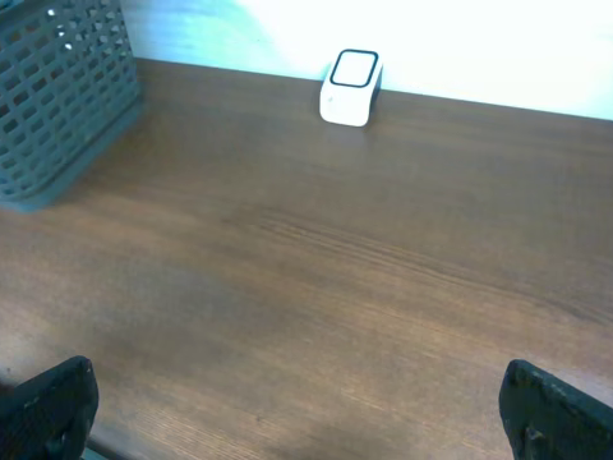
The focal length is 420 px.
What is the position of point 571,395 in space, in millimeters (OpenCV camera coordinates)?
(48, 30, 75)

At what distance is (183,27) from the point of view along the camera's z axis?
2.961ft

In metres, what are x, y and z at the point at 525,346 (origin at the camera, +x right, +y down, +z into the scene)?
(0.237, 0.127, 0.453)

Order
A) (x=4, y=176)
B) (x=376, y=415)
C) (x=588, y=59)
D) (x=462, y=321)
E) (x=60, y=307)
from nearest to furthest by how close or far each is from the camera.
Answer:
(x=376, y=415) < (x=462, y=321) < (x=60, y=307) < (x=4, y=176) < (x=588, y=59)

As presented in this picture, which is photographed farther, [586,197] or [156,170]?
[156,170]

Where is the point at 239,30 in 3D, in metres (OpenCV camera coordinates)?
(-0.141, -0.418, 0.858)

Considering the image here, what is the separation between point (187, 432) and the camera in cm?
41.4

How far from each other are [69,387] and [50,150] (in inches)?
26.48

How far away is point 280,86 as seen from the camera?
0.863 meters

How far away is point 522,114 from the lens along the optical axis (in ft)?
2.435

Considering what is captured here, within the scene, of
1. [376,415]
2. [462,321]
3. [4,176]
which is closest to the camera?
[376,415]

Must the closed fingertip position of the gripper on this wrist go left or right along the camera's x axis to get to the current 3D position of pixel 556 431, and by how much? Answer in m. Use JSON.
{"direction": "right", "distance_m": 0.049}

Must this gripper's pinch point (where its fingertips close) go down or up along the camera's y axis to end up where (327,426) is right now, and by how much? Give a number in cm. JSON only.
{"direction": "down", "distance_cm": 16.0}

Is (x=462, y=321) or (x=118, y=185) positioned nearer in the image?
(x=462, y=321)

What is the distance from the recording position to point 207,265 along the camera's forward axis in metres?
0.557

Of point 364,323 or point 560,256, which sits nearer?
point 364,323

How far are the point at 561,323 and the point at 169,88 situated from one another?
2.730ft

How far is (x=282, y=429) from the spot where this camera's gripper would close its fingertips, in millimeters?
356

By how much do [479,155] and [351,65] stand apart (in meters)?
0.276

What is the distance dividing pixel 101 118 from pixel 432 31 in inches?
23.73

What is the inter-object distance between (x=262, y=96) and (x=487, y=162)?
1.479 feet

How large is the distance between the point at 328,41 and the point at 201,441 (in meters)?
0.718

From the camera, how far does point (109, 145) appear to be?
2.493 feet

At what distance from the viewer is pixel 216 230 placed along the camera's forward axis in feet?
1.963

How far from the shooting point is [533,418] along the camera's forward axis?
8.4 cm

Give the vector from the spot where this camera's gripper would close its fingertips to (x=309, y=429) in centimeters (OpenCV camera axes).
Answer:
(0.5, 16.3, 31.4)

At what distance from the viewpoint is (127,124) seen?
2.602 feet
